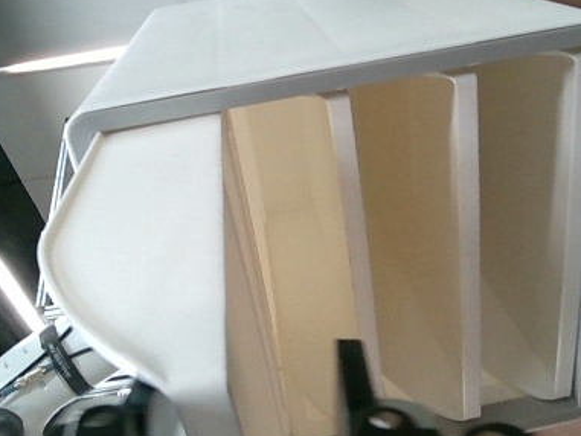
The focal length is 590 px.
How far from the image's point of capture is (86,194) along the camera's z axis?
0.23m

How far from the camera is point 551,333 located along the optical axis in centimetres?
40.7

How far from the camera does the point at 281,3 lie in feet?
1.58

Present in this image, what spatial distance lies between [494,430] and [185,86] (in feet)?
0.77

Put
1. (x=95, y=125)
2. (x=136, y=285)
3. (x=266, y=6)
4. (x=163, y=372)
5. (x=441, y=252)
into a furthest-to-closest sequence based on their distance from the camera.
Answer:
1. (x=266, y=6)
2. (x=441, y=252)
3. (x=95, y=125)
4. (x=136, y=285)
5. (x=163, y=372)

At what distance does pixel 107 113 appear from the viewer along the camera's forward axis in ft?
0.94

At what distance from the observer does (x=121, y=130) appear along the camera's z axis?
0.962 feet

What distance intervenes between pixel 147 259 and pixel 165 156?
0.08 m

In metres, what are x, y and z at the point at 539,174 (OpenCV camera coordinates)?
(0.155, -0.027, 0.366)

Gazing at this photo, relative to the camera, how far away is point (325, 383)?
416mm

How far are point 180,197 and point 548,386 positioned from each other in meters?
0.33

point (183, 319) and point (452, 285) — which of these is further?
point (452, 285)

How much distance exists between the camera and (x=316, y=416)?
0.42 meters

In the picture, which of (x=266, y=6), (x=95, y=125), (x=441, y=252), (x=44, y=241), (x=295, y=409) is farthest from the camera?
(x=266, y=6)

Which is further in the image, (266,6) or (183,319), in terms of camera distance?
(266,6)

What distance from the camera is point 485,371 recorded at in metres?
0.44

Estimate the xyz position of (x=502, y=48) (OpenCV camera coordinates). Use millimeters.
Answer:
(106, -85, 287)

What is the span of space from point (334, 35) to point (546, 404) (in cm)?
29.7

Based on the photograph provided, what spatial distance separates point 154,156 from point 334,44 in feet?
0.43

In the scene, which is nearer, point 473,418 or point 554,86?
point 554,86

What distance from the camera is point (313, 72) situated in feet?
0.95

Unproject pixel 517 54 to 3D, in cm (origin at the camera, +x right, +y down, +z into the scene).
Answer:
(11.4, -8.2, 29.0)

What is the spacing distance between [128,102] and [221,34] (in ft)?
0.47
